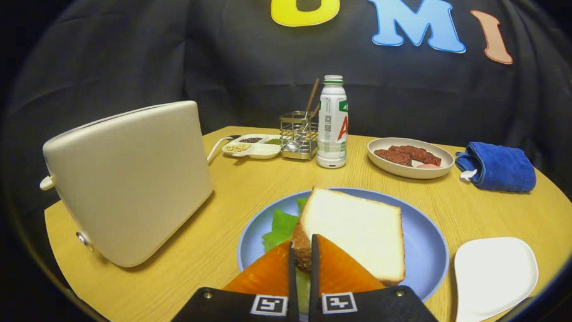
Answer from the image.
1. The round wooden table at <220, 240> from the surface at <285, 272>, distance?
roughly 147 millimetres
2. Which is at less depth: the white bottle at <331, 124> or the leafy greens at <280, 226>?
the leafy greens
3. Say the depth of the round wooden table at <220, 240>.
roughly 216 millimetres
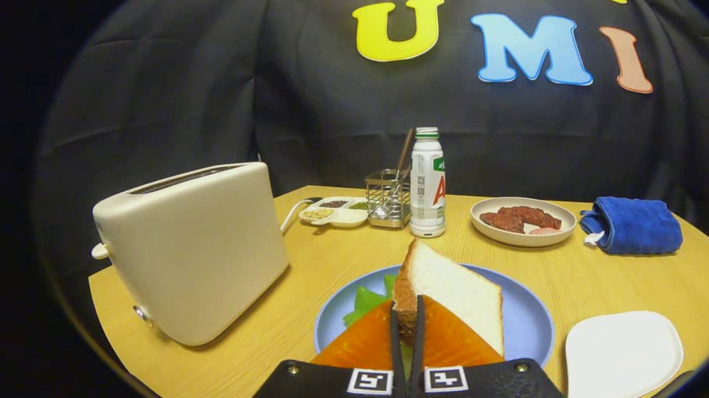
4. The blue plate at <531, 327> from the small tray at <335, 212>, distance?
roughly 423 millimetres
5. Which is at less depth: the bottle at <427, 183> or the small tray at <335, 212>?
the bottle
6. Say the depth of the blue plate at <531, 327>.
roughly 153 millimetres
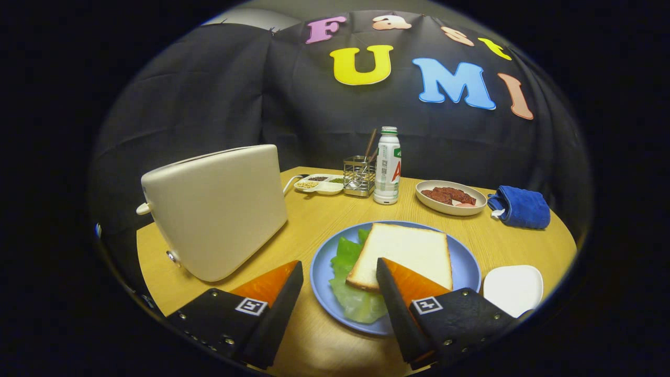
7. The leafy greens at <342, 266> from the surface at <359, 175>, distance?
roughly 310 millimetres
8. Which is at less depth: the leafy greens at <342, 266> or the surface at <360, 178>?
the leafy greens at <342, 266>
9. Say the depth of the surface at <333, 309>.
roughly 125 millimetres
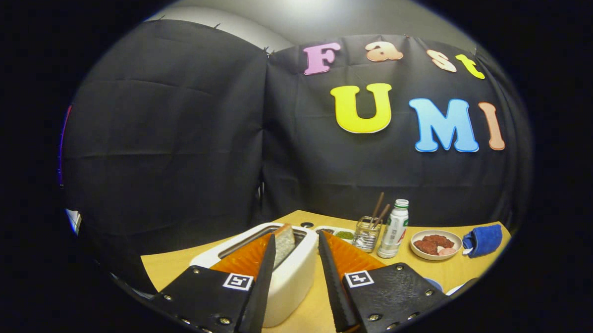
10. The surface at <312, 48> from the bottle at <393, 228>, distance?
roughly 1240 millimetres
11. Which is at less depth: the surface at <365, 122> or the white toaster at <290, 277>?
the white toaster at <290, 277>
12. Say the depth of the bottle at <393, 228>.
roughly 329 millimetres
